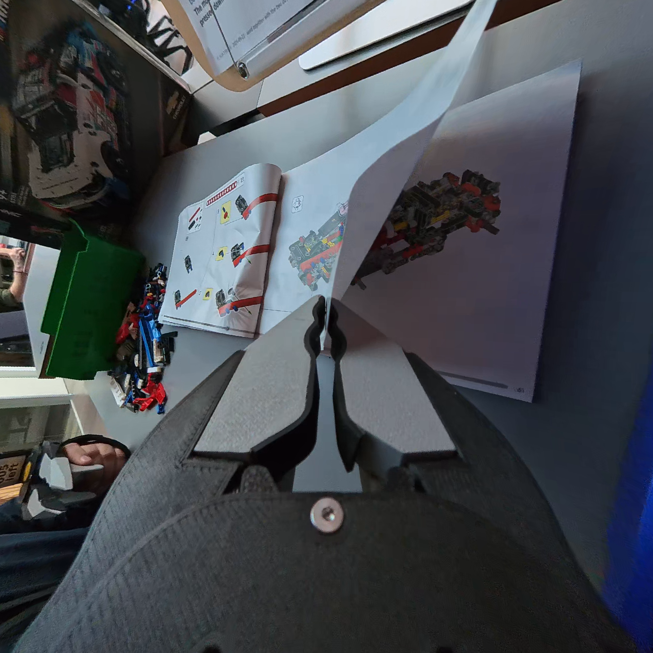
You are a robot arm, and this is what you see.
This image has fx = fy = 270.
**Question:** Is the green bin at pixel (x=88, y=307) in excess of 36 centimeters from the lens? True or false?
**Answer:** true

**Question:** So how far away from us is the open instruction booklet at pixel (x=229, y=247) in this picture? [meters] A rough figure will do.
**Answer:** approximately 0.34 meters

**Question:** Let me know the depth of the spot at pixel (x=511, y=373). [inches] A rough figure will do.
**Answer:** approximately 6 inches

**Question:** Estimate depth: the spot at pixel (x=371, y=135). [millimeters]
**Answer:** approximately 245 millimeters

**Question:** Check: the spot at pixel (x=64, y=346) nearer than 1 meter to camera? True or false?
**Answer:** true

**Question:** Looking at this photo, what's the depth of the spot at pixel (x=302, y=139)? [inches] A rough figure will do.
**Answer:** approximately 12 inches

